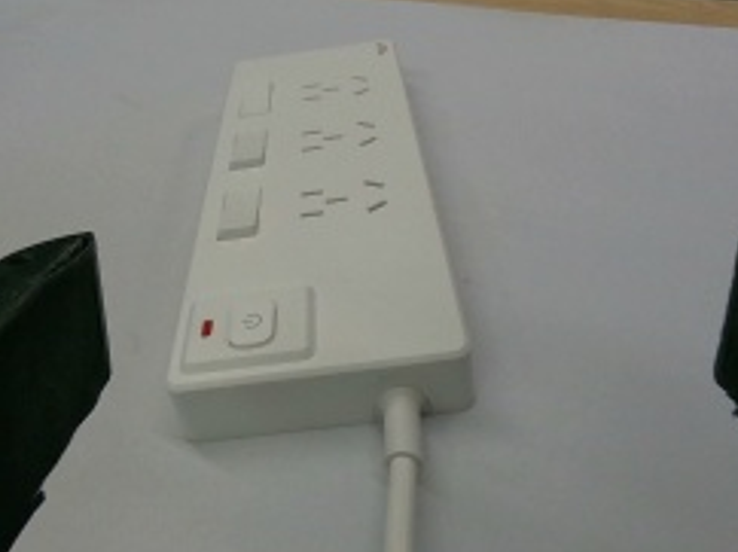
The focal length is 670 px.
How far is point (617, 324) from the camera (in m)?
0.208
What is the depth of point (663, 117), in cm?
29.9
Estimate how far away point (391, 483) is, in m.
0.166
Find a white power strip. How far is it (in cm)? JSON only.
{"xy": [321, 251], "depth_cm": 21.9}
